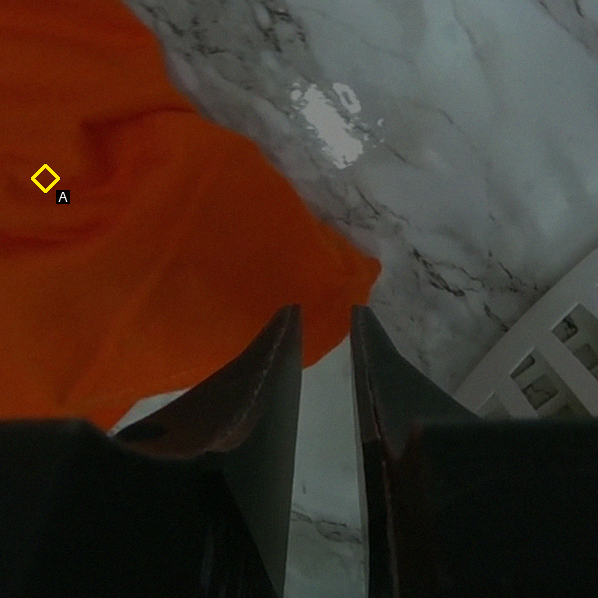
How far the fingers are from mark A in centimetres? ~8.1cm
